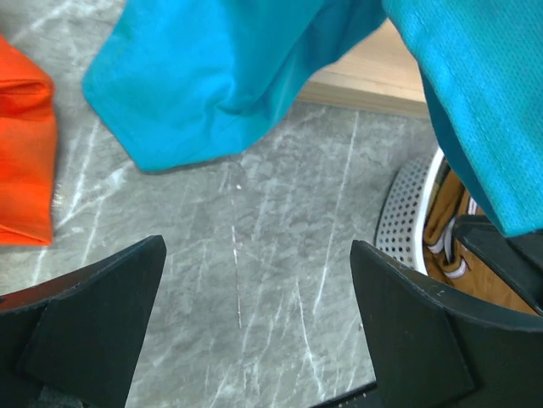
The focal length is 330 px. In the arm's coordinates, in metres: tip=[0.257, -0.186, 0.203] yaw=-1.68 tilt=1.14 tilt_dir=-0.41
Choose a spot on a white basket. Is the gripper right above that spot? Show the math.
White basket: at (399, 237)
Going straight down, the gripper lands at: (152, 253)
Offset right in the picture ~ 0.276 m
Offset up in the picture ~ 0.026 m
Picture right, in the arm's axes = (cos(yaw), sin(yaw)) = (cos(-1.68), sin(-1.68)) = (-0.109, -0.994)
Picture up, in the arm's axes = (-sin(yaw), cos(yaw)) = (0.994, -0.109)
Move = offset right * picture right + offset up * picture up = 0.276 * (-0.109, -0.994) + 0.026 * (0.994, -0.109) = (-0.004, -0.277) m
Goal = tip + move = (0.257, -0.186) + (-0.004, -0.277) = (0.253, -0.463) m
Length of the move = sqrt((-0.004)**2 + (-0.277)**2) = 0.277 m
Lined up (within 0.02 m)? 0.277 >= 0.02, so no
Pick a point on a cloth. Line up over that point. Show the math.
Cloth: at (27, 115)
Going straight down, the gripper lands at: (152, 253)
Offset right in the picture ~ -0.104 m
Offset up in the picture ~ 0.091 m
Picture right, in the arm's axes = (cos(yaw), sin(yaw)) = (cos(-1.68), sin(-1.68)) = (-0.109, -0.994)
Picture up, in the arm's axes = (-sin(yaw), cos(yaw)) = (0.994, -0.109)
Move = offset right * picture right + offset up * picture up = -0.104 * (-0.109, -0.994) + 0.091 * (0.994, -0.109) = (0.102, 0.093) m
Goal = tip + move = (0.257, -0.186) + (0.102, 0.093) = (0.359, -0.093) m
Length of the move = sqrt(0.102**2 + 0.093**2) = 0.138 m
Lined up already (within 0.02 m)? 0.138 >= 0.02, so no
